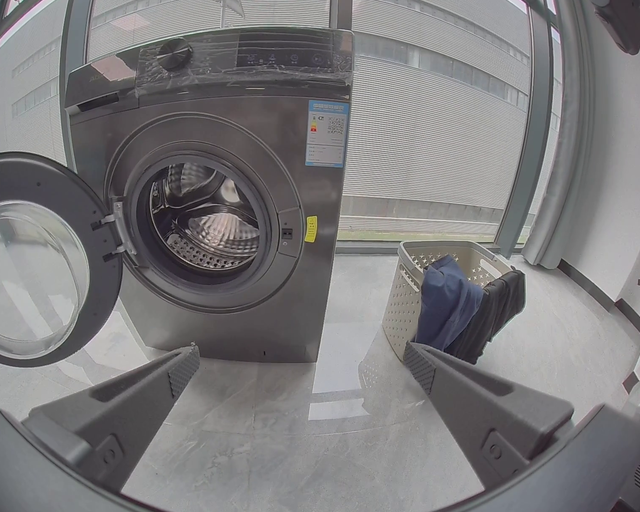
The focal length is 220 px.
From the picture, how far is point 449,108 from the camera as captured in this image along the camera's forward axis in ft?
3.379

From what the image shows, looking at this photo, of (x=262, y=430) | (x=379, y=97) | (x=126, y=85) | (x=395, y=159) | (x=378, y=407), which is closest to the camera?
(x=126, y=85)

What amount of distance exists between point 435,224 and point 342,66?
138.8cm

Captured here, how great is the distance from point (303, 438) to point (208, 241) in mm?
648

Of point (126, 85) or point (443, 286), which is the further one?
point (443, 286)

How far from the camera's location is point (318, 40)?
0.250 meters

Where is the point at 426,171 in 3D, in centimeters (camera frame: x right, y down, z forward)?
(65.5, -50.3, 121.9)

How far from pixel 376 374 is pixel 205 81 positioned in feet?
2.859

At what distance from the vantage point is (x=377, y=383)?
2.121 ft

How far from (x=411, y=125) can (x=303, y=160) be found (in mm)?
1057

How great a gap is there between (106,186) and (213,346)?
522mm

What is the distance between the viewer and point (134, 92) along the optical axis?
0.779 ft

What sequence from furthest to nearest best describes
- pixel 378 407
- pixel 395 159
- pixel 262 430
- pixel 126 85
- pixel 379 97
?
1. pixel 395 159
2. pixel 379 97
3. pixel 378 407
4. pixel 262 430
5. pixel 126 85

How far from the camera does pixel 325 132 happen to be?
33.4 centimetres

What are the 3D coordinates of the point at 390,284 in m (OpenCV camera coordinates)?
(0.361, 0.148, 1.105)

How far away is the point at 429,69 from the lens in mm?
900

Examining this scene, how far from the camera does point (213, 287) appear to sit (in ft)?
1.595

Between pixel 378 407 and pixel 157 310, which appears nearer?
pixel 157 310

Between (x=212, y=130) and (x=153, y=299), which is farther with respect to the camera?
(x=153, y=299)

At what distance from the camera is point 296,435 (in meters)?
0.489

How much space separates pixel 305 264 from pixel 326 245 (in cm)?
6.1

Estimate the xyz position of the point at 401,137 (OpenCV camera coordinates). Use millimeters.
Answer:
(467, -651, 1095)

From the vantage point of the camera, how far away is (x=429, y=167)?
121.0 cm
